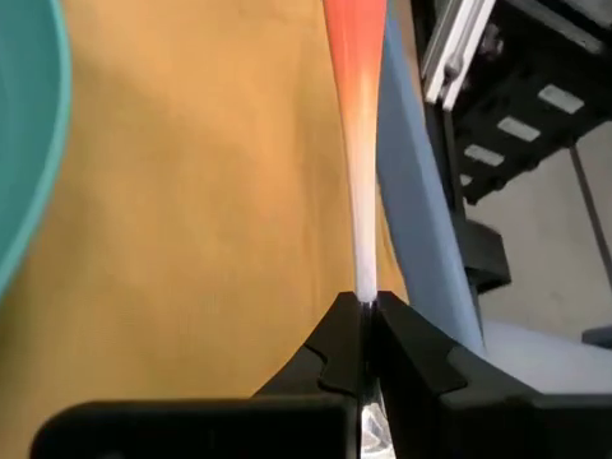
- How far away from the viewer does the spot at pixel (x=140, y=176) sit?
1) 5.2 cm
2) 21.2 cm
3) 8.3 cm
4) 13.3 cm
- 4
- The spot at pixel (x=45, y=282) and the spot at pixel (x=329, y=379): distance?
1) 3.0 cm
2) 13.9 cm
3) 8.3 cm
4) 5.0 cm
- 3
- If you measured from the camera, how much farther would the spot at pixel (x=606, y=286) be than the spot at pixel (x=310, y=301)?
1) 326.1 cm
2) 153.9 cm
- 2
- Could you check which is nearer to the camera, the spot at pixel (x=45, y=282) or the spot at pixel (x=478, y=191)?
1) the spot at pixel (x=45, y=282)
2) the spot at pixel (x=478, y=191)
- 1
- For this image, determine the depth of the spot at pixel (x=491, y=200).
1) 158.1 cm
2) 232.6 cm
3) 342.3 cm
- 1
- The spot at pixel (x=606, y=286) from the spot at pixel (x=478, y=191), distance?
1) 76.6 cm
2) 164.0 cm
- 2
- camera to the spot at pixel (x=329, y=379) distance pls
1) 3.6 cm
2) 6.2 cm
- 2
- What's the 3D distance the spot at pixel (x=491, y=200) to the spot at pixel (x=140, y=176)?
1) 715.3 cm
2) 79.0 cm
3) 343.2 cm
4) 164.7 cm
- 4
